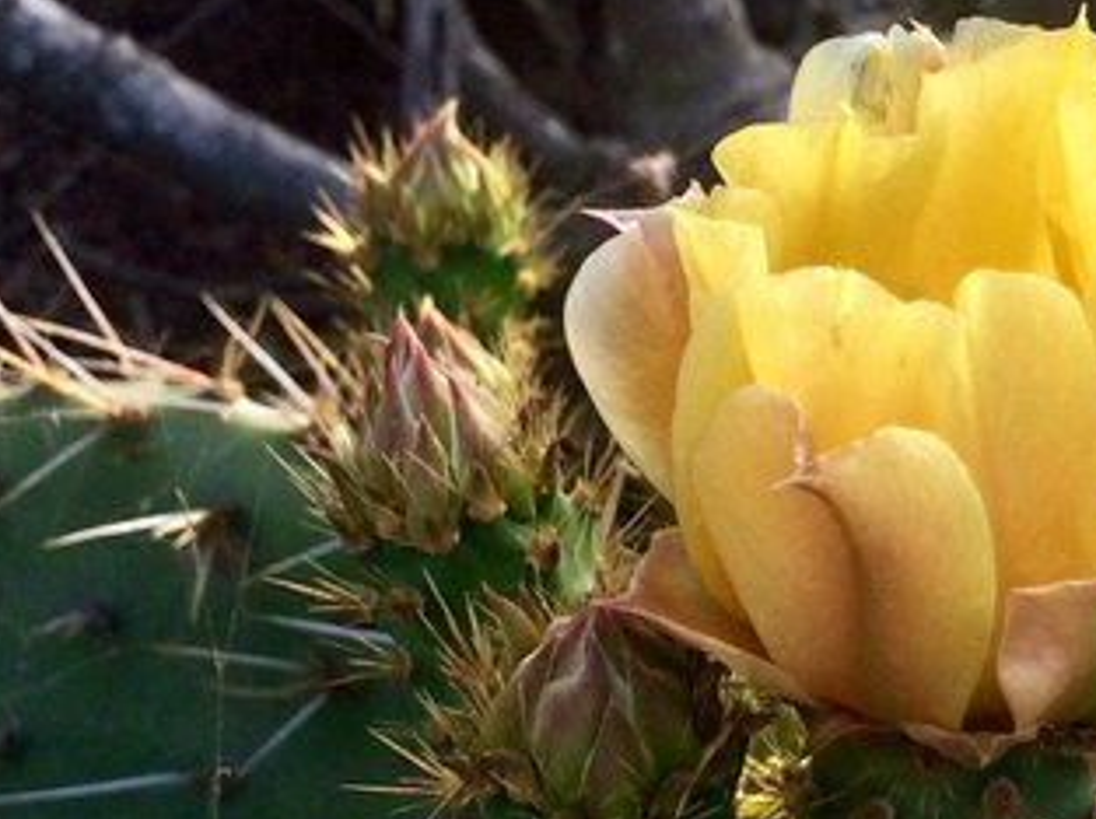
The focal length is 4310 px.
the flower petal seen at <852, 558> z-depth = 40.0 cm
the flower petal seen at <852, 558> physical width = 2.5 cm
